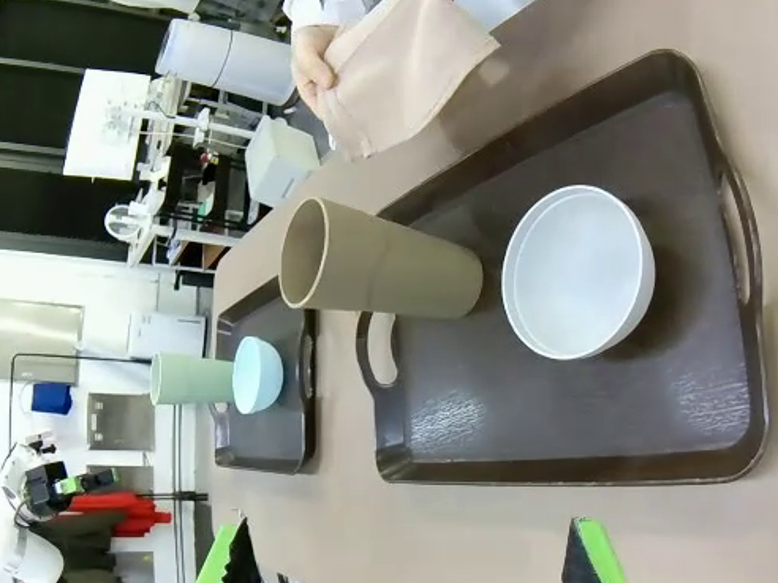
1. How far back from the lens is the whitish bowl?
38.6 cm.
2. Measure longest side of the brown tumbler.
17.2 cm.
3. How far is it from the brown tumbler at pixel (381, 267) over to the whitish bowl at pixel (581, 270)?
14.7 cm.
